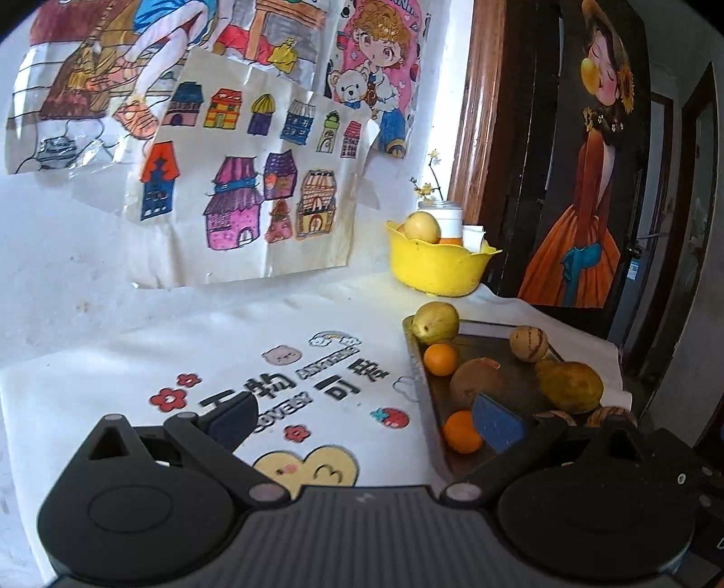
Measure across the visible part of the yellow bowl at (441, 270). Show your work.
Real size: about 16.8 cm
Edges: (390, 253), (483, 273)
Apparent size = sqrt((483 - 390)^2 + (273 - 253)^2) = 95 px
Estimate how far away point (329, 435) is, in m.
0.234
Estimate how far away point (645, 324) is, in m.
1.740
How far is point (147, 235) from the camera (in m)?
0.286
